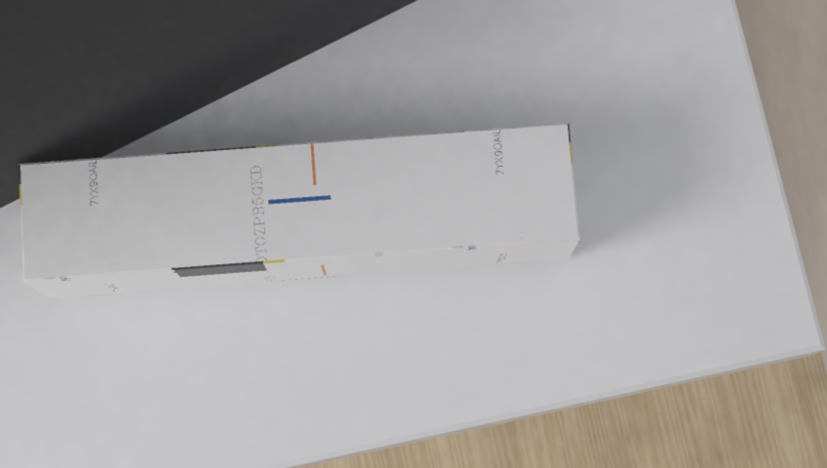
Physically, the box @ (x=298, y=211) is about 7.7 inches in length.
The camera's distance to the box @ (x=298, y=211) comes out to 23.1 inches.
